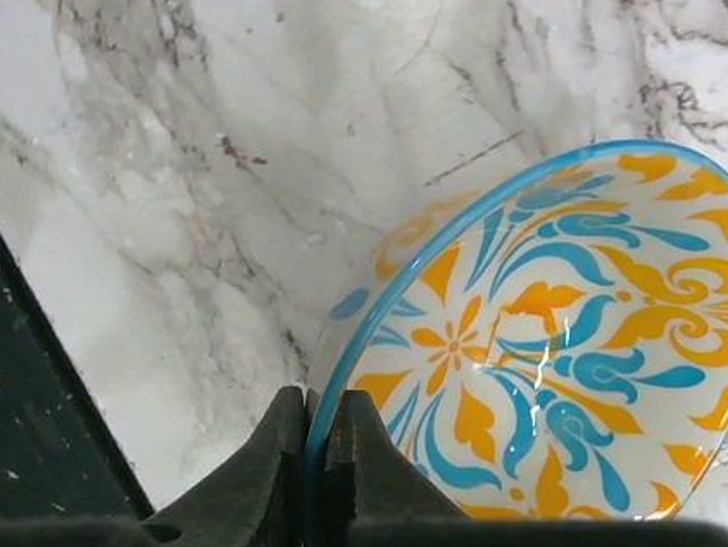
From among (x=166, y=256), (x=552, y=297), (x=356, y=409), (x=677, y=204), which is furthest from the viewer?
(x=166, y=256)

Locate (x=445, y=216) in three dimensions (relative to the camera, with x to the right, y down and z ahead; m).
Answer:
(0.016, -0.011, 0.131)

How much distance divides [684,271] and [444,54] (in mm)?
89

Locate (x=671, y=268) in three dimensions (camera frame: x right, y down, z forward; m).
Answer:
(0.080, -0.001, 0.177)

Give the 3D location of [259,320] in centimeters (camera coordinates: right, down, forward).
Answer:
(-3.2, 1.5, 21.0)

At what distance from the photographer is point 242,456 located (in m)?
0.100

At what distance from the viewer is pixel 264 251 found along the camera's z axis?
0.206m

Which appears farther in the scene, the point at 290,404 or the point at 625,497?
the point at 625,497

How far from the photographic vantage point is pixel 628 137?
0.204m

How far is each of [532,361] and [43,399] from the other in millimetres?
152

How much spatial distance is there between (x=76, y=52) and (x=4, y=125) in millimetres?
30

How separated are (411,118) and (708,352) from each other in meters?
0.104

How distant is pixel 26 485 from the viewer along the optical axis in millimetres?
217

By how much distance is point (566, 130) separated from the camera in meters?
0.203

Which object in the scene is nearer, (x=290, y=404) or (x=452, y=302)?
(x=290, y=404)

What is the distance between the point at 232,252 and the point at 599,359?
111 mm

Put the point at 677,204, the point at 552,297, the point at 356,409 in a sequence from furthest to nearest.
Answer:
1. the point at 552,297
2. the point at 677,204
3. the point at 356,409

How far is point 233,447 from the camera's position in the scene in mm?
217

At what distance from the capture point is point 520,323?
18.5cm

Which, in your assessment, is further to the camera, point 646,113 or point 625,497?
point 646,113

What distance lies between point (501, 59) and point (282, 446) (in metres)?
0.139

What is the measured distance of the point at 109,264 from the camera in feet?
0.672

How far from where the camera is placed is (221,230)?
0.204m
